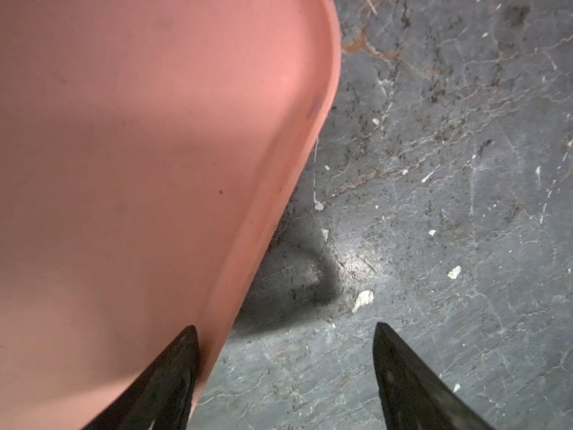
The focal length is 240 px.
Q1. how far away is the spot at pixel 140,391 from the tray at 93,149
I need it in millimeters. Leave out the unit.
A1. 68

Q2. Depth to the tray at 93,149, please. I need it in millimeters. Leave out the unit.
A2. 77

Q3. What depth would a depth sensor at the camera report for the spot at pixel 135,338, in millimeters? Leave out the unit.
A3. 94

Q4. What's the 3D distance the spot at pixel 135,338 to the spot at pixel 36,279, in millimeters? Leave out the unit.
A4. 37

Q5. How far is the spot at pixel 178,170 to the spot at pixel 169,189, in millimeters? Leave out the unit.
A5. 7

